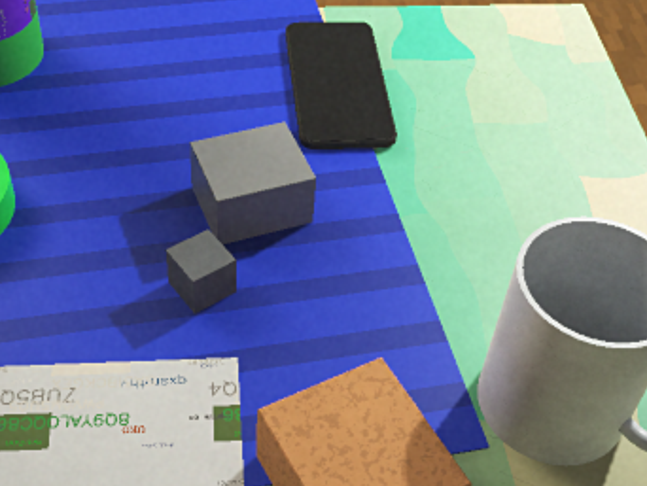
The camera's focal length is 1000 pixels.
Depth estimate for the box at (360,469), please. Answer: Approx. 501 mm.
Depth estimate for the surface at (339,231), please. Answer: Approx. 677 mm.
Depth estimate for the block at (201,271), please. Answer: Approx. 605 mm.
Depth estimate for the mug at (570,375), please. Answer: Approx. 508 mm.
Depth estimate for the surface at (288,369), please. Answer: Approx. 598 mm.
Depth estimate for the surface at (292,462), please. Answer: Approx. 501 mm.
